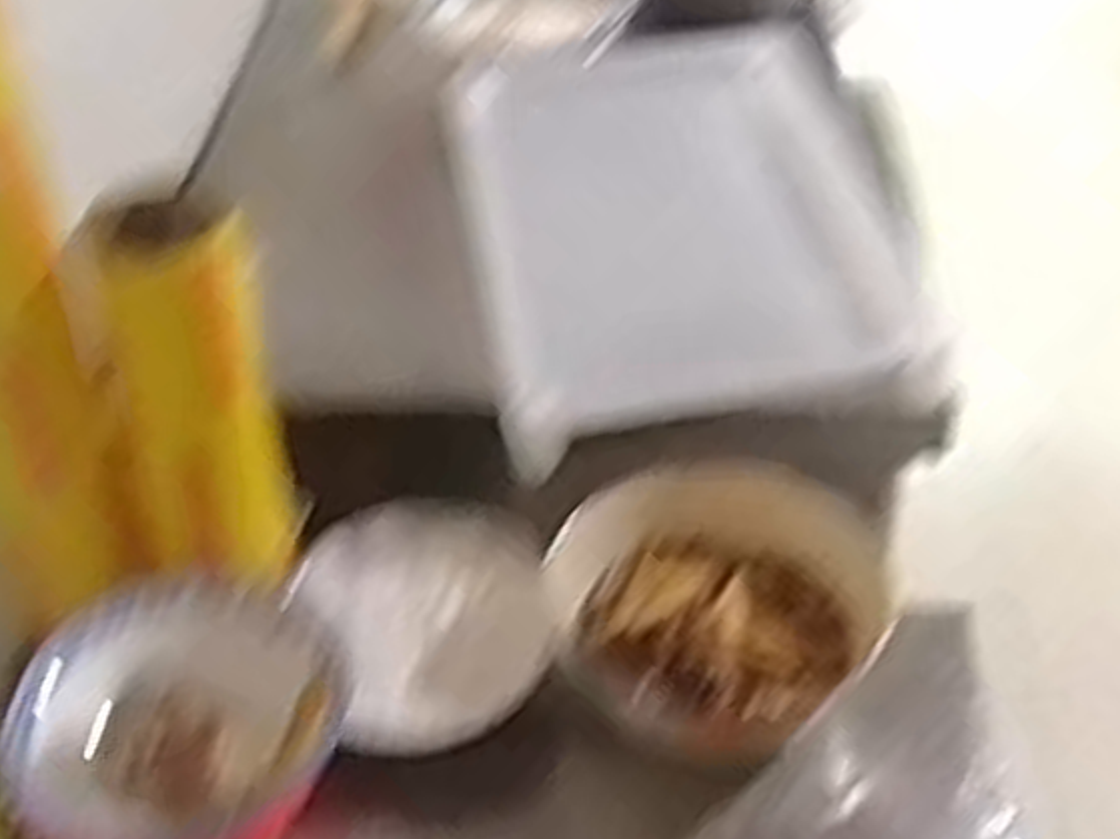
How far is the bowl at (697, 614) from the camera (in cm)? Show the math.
Endpoints: (547, 607), (894, 607)
True size ≈ 21.4 cm
Apparent size = 894 - 547 = 347 px
Focal length ≈ 1520 px
Distance = focal length · true size / apparent size = 1520 · 21.4 / 347 = 93.7 cm
